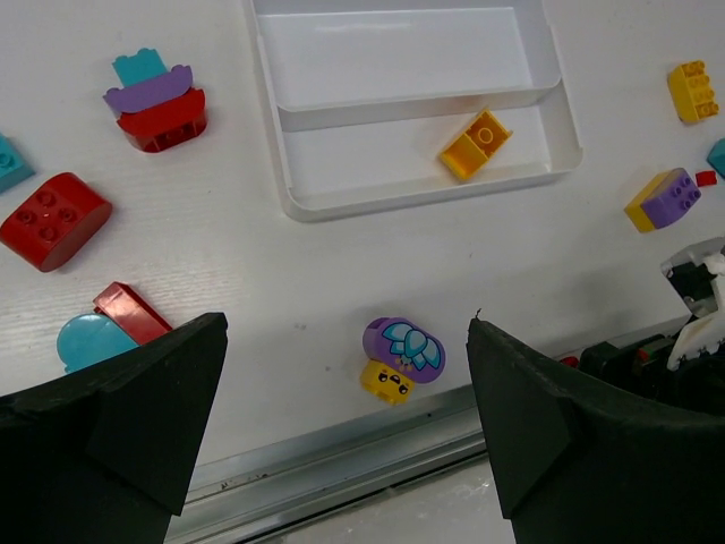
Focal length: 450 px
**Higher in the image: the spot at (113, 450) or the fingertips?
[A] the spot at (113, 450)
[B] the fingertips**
[B] the fingertips

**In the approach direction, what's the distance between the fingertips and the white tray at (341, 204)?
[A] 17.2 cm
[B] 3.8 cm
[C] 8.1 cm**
[A] 17.2 cm

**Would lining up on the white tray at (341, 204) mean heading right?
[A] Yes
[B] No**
[B] No

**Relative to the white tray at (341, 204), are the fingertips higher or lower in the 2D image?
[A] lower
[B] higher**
[A] lower

